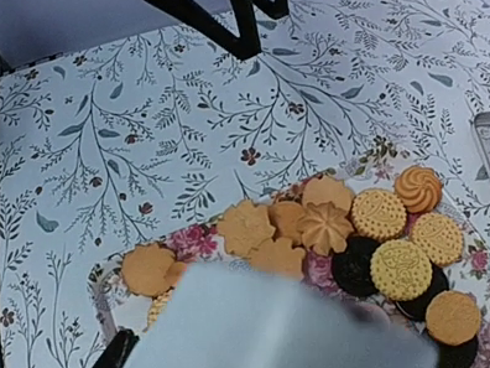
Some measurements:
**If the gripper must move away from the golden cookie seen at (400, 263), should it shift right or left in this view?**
Left

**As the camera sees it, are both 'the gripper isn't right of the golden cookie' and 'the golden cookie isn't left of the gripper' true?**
Yes

